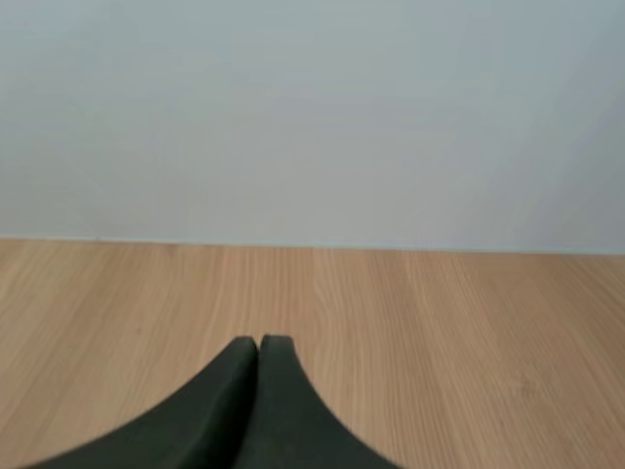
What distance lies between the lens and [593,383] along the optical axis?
34.0 cm

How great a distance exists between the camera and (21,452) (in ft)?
0.919

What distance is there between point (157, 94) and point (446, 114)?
23.5cm

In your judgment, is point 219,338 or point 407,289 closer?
point 219,338

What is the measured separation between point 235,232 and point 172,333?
5.06 inches

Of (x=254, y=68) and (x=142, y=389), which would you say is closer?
(x=142, y=389)

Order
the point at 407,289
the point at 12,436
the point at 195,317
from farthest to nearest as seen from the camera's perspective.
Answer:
the point at 407,289 → the point at 195,317 → the point at 12,436

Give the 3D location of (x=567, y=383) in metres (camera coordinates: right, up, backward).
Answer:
(0.174, -0.102, -0.339)

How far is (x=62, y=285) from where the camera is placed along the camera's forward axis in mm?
412

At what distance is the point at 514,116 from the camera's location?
1.343 ft

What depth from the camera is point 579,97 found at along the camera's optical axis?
0.401 m

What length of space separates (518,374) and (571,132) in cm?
21.1

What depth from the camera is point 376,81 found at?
394 millimetres

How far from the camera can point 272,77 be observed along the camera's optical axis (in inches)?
15.44

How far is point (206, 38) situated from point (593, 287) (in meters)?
0.388

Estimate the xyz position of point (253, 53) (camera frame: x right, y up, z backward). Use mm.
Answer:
(-46, 140, -382)

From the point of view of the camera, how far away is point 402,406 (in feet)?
1.044

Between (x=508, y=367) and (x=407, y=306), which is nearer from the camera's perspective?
(x=508, y=367)

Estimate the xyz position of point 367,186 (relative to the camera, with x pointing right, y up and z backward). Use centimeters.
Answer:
(4.9, 4.3, -44.4)

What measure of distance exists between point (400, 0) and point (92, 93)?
0.251 metres

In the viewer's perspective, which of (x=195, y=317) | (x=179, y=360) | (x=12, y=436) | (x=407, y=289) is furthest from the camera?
(x=407, y=289)

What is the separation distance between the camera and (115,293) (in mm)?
405

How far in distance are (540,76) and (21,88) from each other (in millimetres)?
415
